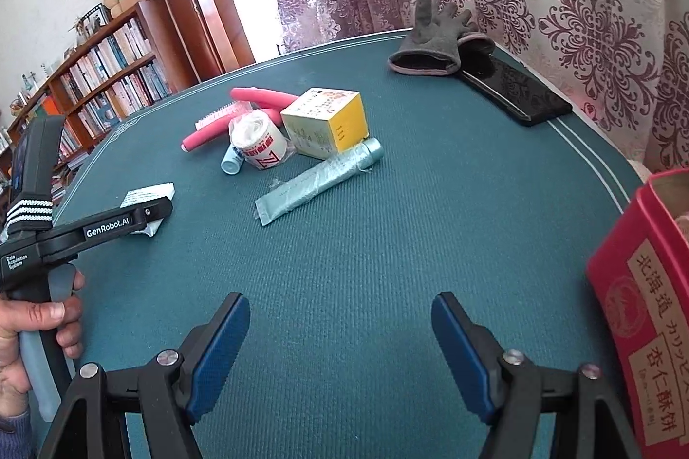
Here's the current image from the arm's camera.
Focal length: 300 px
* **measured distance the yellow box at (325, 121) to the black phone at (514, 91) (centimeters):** 20
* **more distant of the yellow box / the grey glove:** grey glove
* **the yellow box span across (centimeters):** 7
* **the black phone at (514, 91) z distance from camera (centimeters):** 25
